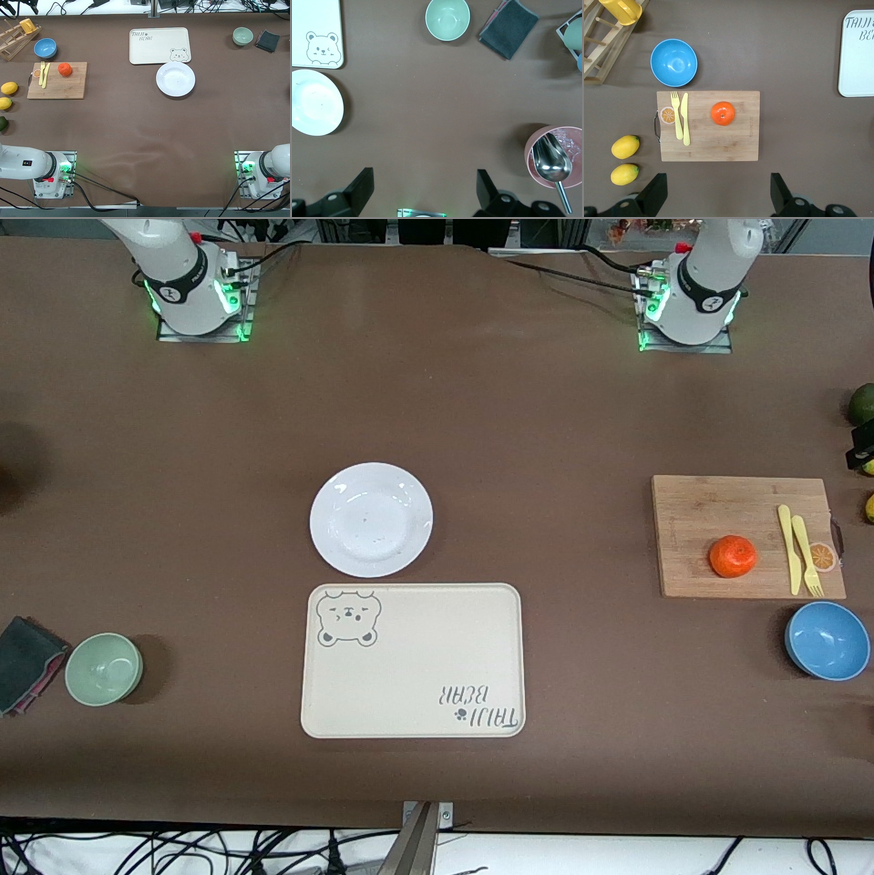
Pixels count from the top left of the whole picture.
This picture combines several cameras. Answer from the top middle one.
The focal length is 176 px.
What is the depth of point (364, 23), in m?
0.54
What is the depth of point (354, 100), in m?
0.60
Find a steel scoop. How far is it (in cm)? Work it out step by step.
Location: (555, 158)
Opposite edges: (548, 180), (571, 165)
Size in the image = sqrt((571 - 548)^2 + (180 - 165)^2) = 27 px
Real size: about 7.9 cm
Depth = focal length * real size / size in the image = 176 * 7.9 / 27 = 51.5 cm
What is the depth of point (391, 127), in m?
0.61
